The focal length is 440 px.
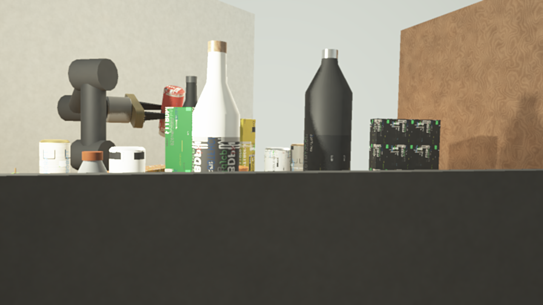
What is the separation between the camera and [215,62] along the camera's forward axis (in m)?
0.687

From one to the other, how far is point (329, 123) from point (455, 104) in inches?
33.59

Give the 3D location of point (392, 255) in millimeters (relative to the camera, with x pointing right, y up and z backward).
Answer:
(136, -116, -492)

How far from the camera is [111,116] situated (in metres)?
1.201

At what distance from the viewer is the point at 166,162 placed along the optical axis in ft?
3.383

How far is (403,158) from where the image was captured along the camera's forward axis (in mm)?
1102

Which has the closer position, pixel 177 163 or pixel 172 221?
pixel 172 221

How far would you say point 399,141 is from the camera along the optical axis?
109.9cm

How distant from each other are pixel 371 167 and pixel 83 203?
85.3 centimetres

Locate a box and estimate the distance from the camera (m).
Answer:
(404, 144), 1.100 m

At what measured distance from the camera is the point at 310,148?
0.787m

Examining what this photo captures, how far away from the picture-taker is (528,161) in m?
1.173

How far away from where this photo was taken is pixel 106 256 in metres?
0.404

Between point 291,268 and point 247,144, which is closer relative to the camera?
point 291,268

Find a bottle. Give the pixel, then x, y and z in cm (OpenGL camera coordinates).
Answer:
[328, 118], at (10.0, 6.0, -76.8)

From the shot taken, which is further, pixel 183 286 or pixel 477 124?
pixel 477 124

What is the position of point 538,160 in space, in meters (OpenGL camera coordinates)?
(0.700, -0.021, -1.143)

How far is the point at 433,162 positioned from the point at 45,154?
34.78 inches

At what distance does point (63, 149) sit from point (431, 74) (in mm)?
1251
